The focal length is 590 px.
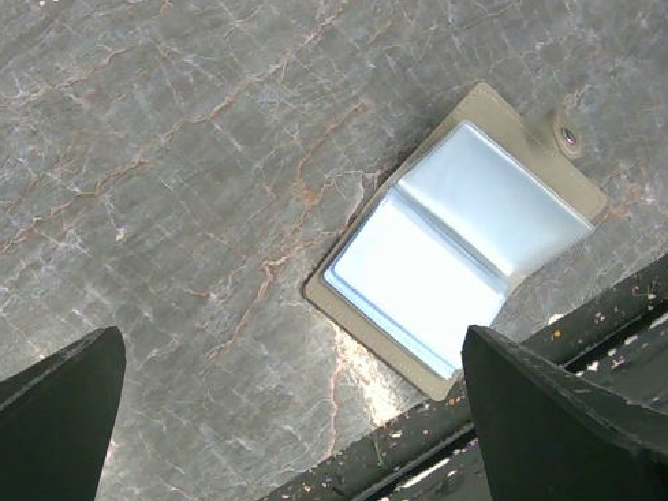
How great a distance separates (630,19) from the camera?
0.418 meters

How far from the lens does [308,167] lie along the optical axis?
341mm

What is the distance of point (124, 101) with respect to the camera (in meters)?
0.315

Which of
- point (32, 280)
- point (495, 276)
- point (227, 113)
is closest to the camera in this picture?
point (32, 280)

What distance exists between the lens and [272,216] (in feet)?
1.086

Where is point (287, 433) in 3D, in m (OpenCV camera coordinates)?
(-0.026, 0.100, 0.320)

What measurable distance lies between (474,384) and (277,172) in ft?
0.716

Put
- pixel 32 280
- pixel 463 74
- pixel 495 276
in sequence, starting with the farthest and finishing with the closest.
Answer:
1. pixel 463 74
2. pixel 495 276
3. pixel 32 280

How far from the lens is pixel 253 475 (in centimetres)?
31.2

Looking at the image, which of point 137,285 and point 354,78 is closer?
point 137,285

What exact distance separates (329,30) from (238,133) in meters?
0.085

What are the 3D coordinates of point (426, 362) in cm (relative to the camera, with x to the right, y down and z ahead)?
(5.2, 6.4, 34.0)

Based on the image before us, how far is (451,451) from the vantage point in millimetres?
347

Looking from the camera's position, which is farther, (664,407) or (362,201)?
(664,407)

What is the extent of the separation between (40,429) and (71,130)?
0.805ft

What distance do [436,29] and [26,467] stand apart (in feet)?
1.148

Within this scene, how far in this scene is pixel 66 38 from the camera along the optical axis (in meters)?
0.310

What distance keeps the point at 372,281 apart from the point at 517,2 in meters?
0.212

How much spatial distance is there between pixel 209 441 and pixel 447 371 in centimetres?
13.9

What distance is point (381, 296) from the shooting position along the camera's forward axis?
0.333m

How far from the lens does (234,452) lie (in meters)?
0.311

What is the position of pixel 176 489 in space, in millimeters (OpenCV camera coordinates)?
(-82, 125, 300)

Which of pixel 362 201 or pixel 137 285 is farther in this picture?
pixel 362 201
